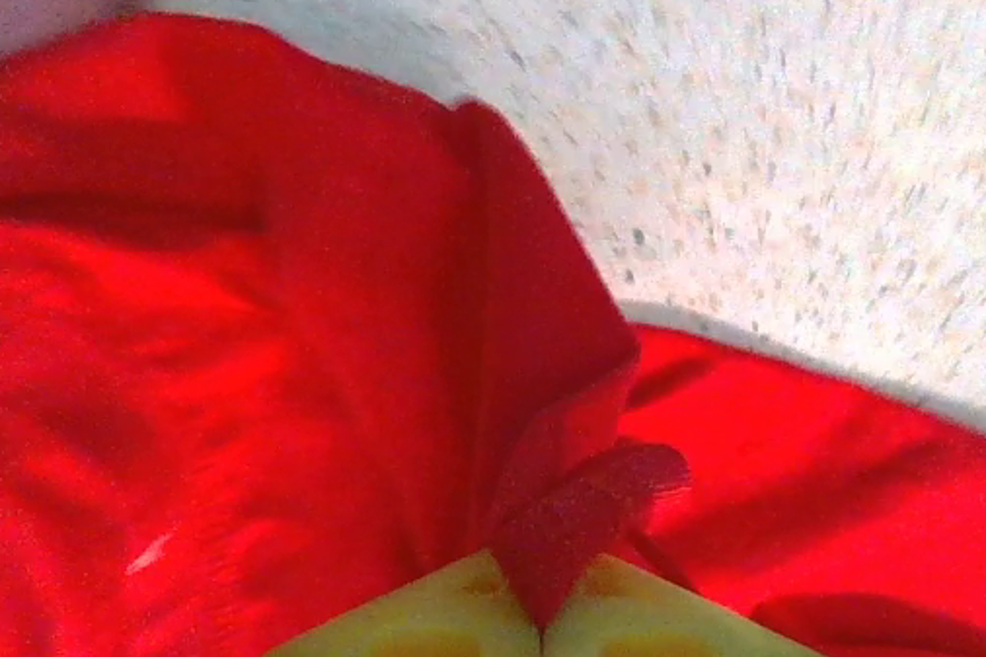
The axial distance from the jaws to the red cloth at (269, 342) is 3.9 in.
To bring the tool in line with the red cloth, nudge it left.
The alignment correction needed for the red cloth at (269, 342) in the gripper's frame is 2.8 in left and 0.8 in down.
